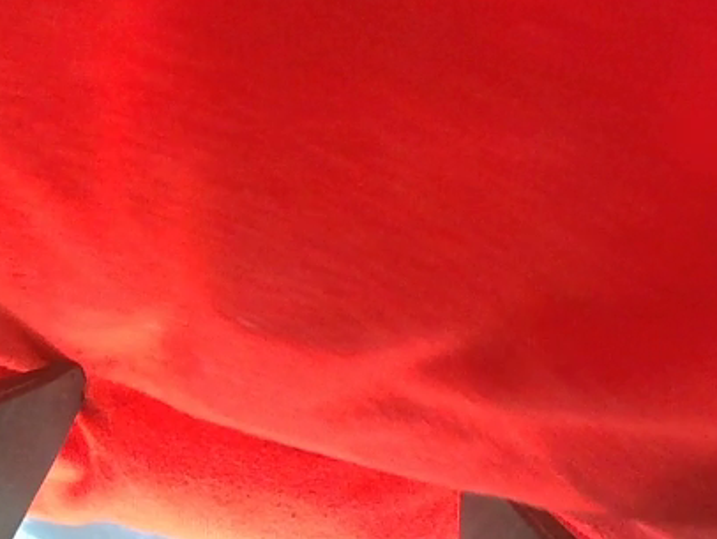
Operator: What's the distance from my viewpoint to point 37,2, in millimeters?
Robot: About 96mm from the camera.
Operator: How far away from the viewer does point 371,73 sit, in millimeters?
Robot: Around 92mm.
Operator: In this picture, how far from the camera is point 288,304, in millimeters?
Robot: Close to 111mm.
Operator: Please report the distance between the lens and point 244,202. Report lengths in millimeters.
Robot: Looks like 103mm.
